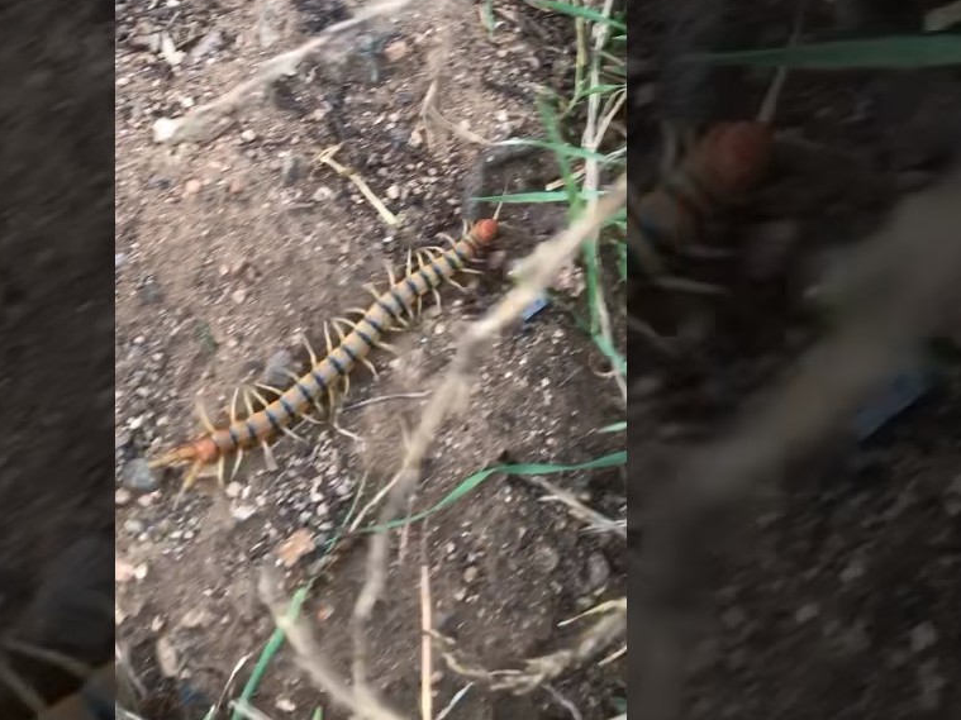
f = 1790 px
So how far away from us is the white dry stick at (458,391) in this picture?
Around 494 millimeters.
